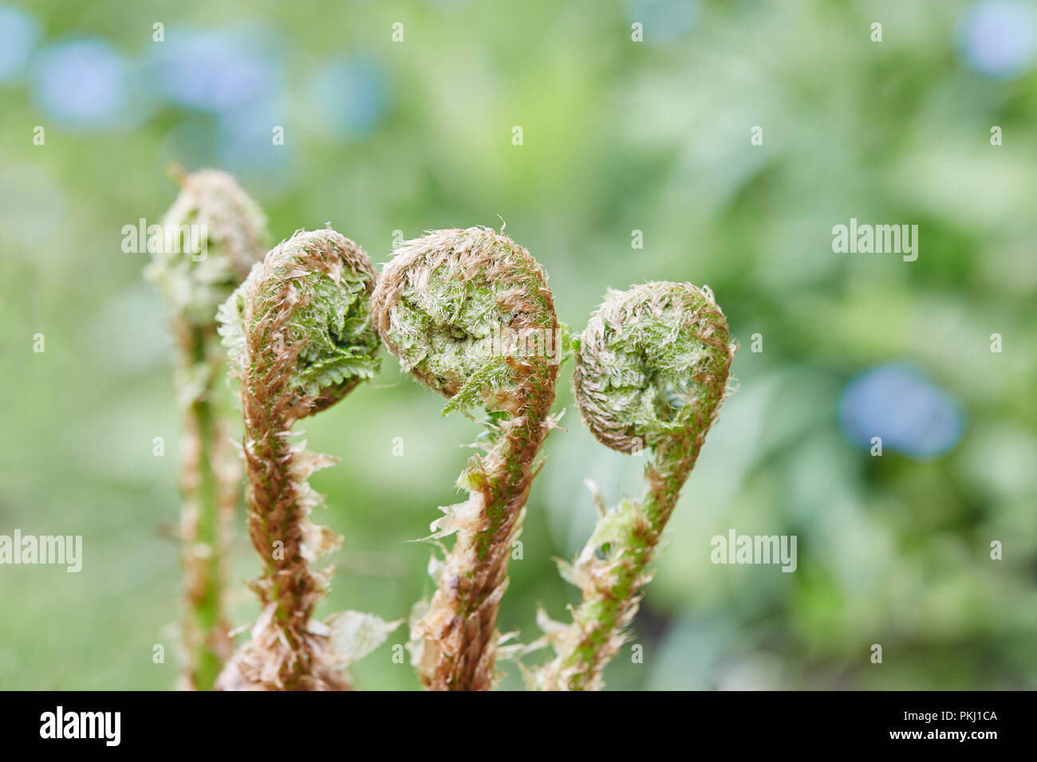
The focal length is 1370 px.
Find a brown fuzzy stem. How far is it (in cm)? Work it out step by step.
Position in the image: (487, 364)
Opposite edges: (475, 227), (475, 688)
Apparent size = 688 - 227 = 461 px
Actual size: about 9.0 cm
Distance = focal length * actual size / apparent size = 1370 * 9.0 / 461 = 26.7 cm
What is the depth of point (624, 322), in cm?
28.1
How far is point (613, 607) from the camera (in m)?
0.29
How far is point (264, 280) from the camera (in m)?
0.27
